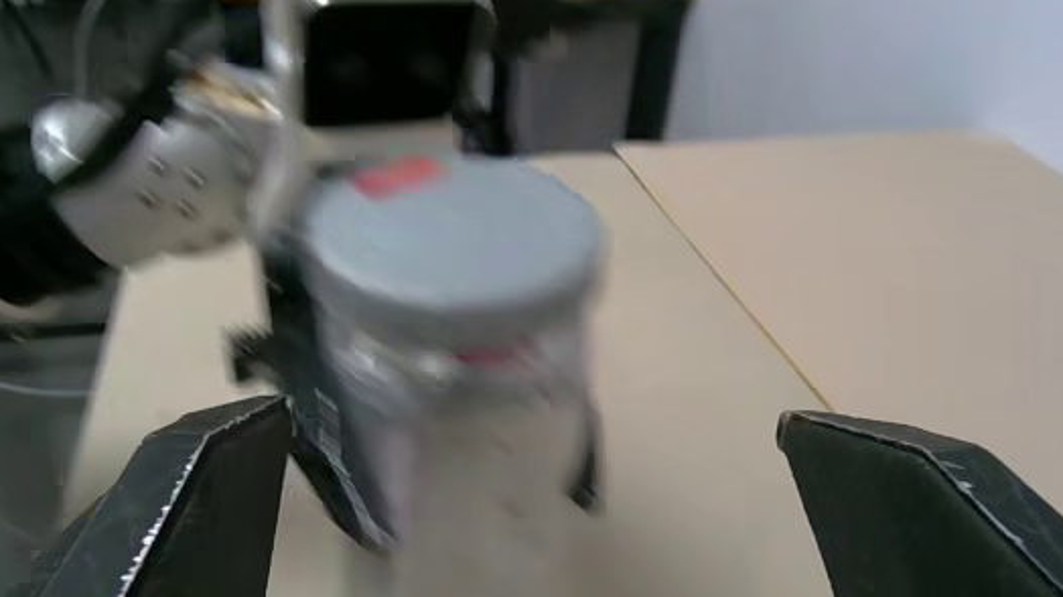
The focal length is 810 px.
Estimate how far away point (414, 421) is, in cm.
12.8
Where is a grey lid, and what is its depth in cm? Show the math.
Position in the image: (429, 252)
Opposite edges: (305, 253), (601, 253)
Size in the image = 601 - 305 = 296 px
True size ≈ 4.9 cm
Distance from the camera = focal length × true size / size in the image = 810 × 4.9 / 296 = 13.4 cm
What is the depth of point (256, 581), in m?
0.087
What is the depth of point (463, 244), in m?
0.128
